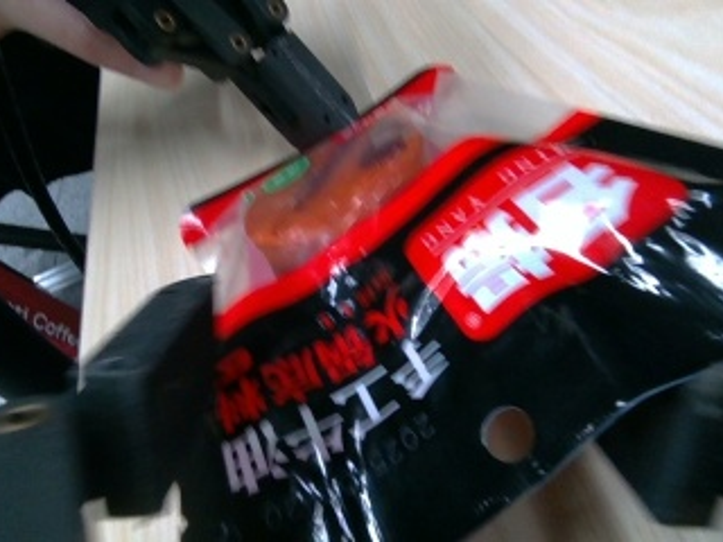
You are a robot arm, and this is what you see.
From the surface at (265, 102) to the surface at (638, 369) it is 5.3 in.
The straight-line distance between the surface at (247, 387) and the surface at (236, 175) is 5.0 in.
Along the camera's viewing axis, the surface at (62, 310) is 40.9 in out.
